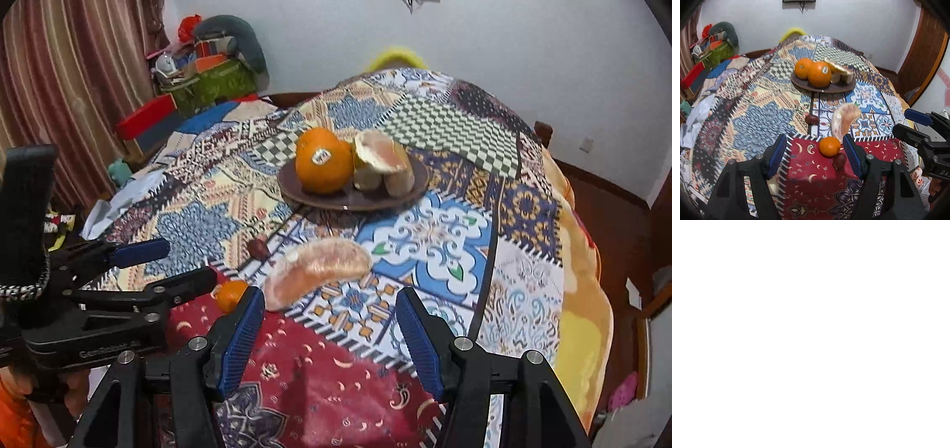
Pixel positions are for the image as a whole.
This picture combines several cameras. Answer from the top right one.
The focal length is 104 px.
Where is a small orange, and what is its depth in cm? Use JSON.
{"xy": [829, 146], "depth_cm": 14.6}
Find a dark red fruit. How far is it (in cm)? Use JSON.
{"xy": [839, 160], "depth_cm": 13.7}
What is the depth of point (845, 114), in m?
0.202
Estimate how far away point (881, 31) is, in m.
1.056
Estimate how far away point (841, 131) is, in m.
0.179
